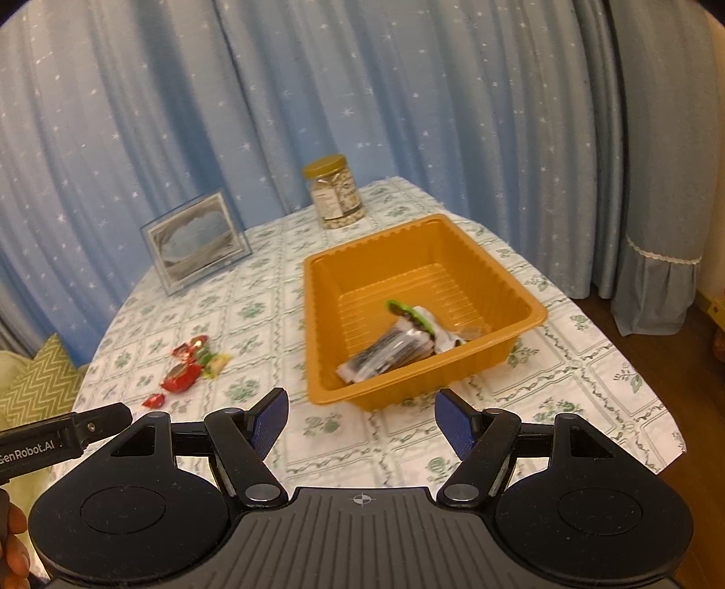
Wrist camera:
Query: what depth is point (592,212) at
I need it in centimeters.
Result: 105.0 centimeters
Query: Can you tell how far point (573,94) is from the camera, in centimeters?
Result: 80.4 centimeters
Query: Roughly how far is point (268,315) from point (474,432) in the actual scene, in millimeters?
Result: 454 millimeters
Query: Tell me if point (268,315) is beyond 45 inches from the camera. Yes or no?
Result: No
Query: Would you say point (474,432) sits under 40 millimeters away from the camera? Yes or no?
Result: No
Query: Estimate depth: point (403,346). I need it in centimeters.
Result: 31.5 centimeters
